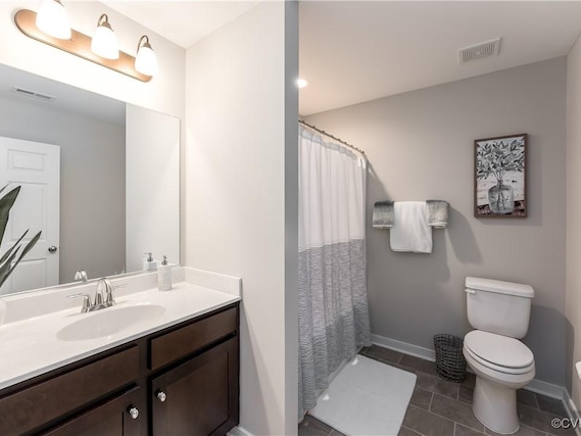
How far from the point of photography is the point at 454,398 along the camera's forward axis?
1.88 meters

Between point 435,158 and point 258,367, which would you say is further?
point 435,158

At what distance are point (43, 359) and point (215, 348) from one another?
682 mm

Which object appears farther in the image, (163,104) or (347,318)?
(347,318)

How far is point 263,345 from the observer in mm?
1412

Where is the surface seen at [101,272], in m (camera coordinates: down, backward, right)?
(0.29, -1.44, -1.02)

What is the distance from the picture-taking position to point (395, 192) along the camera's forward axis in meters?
2.54

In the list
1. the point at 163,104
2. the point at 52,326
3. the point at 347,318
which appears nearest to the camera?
the point at 52,326

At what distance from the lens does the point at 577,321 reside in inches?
66.1

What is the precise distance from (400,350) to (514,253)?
1272 millimetres

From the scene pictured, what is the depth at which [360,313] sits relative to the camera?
8.18ft

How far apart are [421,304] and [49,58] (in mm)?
3013

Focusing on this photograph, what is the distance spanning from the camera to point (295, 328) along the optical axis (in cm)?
142

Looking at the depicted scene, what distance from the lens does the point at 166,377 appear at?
114 cm

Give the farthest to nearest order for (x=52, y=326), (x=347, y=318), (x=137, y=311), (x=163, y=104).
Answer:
1. (x=347, y=318)
2. (x=163, y=104)
3. (x=137, y=311)
4. (x=52, y=326)

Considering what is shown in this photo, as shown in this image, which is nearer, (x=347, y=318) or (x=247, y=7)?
(x=247, y=7)

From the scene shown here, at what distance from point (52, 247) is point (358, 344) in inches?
95.0

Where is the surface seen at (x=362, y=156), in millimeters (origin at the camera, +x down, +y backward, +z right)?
(-600, -2611, 710)

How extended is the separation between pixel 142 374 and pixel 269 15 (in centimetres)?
176

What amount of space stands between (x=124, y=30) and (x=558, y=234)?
3107mm

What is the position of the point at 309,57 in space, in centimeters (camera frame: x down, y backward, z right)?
(-117, -195, 14)

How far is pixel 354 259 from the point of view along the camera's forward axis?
2.42m

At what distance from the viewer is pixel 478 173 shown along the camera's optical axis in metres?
2.14
